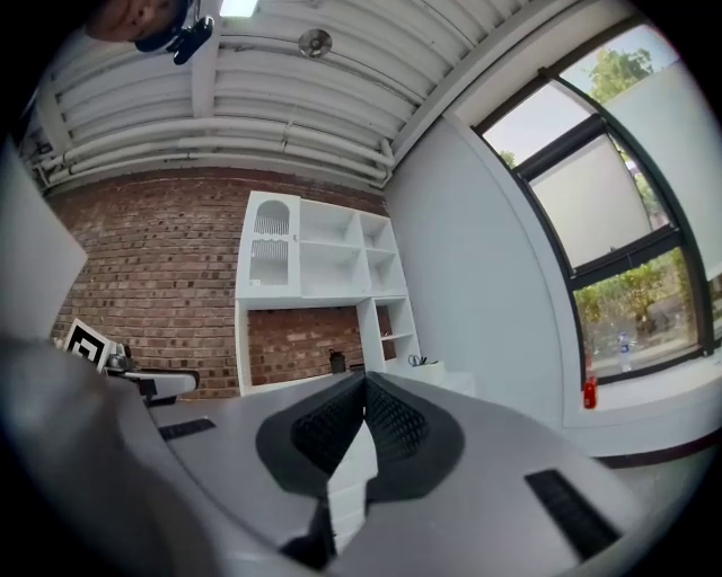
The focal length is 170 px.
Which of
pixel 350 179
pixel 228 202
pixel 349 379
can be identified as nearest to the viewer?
pixel 349 379

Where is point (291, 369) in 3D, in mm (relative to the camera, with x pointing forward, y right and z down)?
(923, -438, 481)

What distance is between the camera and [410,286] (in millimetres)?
1451

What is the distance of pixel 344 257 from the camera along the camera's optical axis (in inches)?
44.63

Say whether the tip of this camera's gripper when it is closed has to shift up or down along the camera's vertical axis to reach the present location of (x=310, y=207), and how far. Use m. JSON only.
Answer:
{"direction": "up", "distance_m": 0.582}

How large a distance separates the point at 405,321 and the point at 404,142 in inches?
65.82

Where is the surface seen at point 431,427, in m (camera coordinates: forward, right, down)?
(0.048, 0.024, 0.049)

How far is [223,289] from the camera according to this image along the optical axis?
34.23 inches

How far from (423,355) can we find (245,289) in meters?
1.284

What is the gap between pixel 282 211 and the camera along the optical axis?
2.860 feet

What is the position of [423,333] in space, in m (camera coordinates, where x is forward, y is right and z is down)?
(1.295, 0.470, 0.350)

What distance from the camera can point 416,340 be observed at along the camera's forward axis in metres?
1.033

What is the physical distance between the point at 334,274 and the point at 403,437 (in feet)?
3.768

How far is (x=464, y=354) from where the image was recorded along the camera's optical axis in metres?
0.989

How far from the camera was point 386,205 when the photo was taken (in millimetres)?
1753

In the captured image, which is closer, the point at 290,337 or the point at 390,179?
the point at 290,337

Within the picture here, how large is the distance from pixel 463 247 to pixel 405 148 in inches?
48.02

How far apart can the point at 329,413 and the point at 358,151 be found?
1684 millimetres

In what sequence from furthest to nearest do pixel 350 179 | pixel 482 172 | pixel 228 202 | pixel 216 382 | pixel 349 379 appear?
1. pixel 350 179
2. pixel 228 202
3. pixel 482 172
4. pixel 216 382
5. pixel 349 379

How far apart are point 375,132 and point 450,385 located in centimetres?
216.5

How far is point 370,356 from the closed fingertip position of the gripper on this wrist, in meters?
0.959

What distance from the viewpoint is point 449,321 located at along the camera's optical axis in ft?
3.629

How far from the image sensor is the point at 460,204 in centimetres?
102.8

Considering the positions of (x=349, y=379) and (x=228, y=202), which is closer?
(x=349, y=379)

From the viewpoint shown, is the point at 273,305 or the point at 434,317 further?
the point at 434,317

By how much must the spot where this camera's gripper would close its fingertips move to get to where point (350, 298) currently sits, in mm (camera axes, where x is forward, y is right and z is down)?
(835, -73, -3)

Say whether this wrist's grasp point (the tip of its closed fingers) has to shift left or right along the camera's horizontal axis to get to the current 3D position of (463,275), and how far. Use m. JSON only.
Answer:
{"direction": "right", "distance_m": 0.656}
